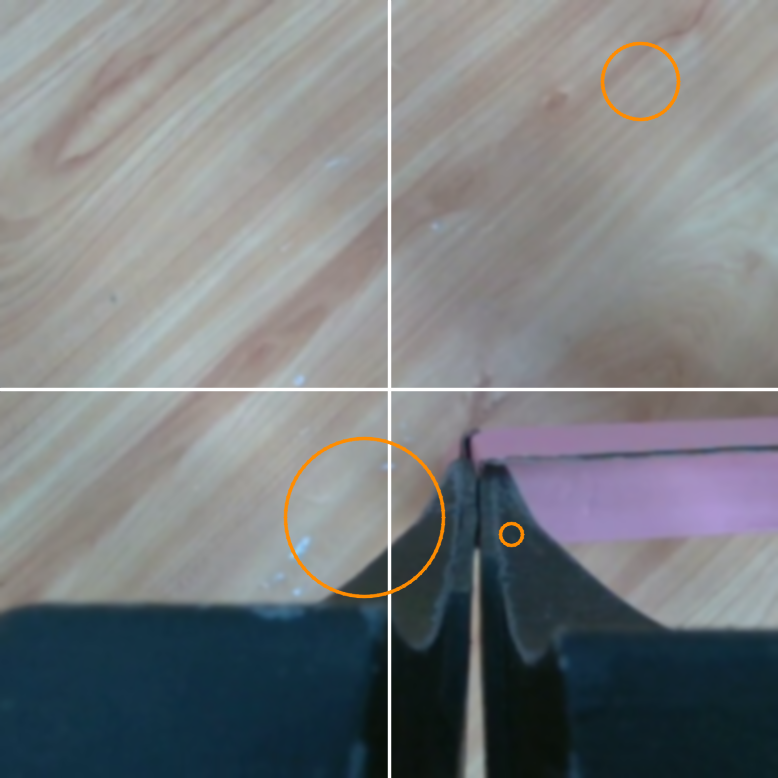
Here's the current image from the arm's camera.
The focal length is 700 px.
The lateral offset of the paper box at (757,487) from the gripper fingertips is sixty-one millimetres right.
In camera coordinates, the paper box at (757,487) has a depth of one hundred fifty-three millimetres.
